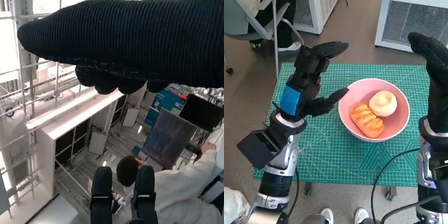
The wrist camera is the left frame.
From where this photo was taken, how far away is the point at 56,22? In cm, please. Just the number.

7.3

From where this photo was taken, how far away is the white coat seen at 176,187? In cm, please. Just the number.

83.4

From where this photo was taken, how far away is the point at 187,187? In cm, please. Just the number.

84.1

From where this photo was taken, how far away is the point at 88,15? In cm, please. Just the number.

6.7

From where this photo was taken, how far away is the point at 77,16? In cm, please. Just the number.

6.9

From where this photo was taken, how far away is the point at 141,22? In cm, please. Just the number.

6.1

